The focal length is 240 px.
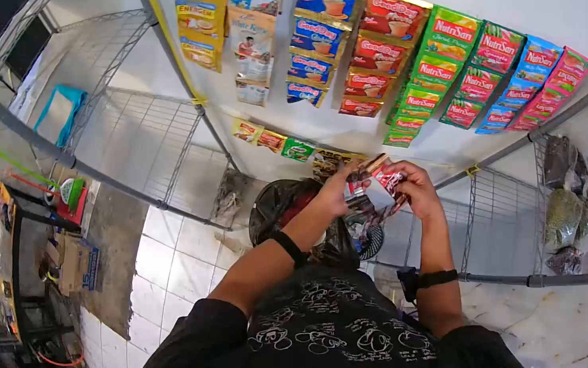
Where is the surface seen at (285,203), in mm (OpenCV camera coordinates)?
(-34, 72, 918)

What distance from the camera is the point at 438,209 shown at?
405 millimetres

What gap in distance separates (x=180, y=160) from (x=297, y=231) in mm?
436

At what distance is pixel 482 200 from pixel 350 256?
1.602ft

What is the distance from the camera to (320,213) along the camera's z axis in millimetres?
446

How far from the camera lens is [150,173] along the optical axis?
0.715m

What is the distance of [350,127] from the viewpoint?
26.37 inches

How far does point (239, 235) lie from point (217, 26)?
4.393 feet

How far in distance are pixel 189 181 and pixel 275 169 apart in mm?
552

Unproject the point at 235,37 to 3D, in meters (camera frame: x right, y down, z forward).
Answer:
(-0.105, -0.241, 0.349)

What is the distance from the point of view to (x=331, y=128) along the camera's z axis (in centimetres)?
70.4

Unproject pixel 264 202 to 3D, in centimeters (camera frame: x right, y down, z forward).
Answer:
(-12.1, 7.9, 101.1)

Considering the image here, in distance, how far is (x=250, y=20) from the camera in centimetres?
31.1

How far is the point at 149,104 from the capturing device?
0.719m

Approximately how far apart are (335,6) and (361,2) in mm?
37

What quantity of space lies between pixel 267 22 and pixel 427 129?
1.568ft

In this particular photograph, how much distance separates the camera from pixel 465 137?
0.492 metres

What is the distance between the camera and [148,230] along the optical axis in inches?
57.06
